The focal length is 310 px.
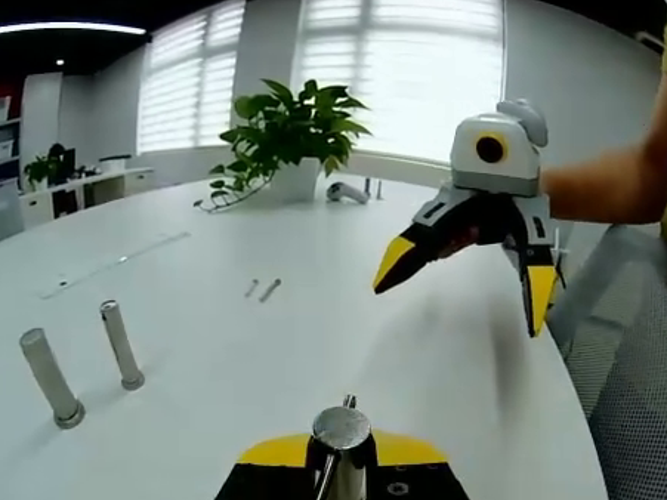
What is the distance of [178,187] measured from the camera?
1.148 m

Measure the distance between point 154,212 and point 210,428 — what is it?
2.273 feet

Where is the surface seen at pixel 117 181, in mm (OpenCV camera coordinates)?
(-2142, -776, 2548)

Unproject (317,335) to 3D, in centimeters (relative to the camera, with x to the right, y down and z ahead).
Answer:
(-1.4, 7.2, 26.0)

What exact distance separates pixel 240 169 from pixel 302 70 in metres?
2.169

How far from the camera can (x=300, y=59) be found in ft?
7.883

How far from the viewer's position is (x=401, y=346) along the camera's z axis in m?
0.251

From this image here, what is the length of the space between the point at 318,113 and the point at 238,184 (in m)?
0.304

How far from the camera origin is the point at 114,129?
352.2 centimetres

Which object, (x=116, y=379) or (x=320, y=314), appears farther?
(x=320, y=314)

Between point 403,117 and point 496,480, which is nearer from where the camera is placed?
point 496,480

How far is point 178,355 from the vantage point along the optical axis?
21.1 centimetres

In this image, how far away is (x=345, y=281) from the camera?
0.372 metres

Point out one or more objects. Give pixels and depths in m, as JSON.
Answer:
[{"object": "metal pin", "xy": [340, 465], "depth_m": 0.089}]

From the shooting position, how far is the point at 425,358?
0.775 ft

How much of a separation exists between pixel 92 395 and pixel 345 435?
0.615 feet

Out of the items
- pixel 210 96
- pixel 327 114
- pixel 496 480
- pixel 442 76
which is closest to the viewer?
pixel 496 480

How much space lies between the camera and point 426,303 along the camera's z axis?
1.090 ft
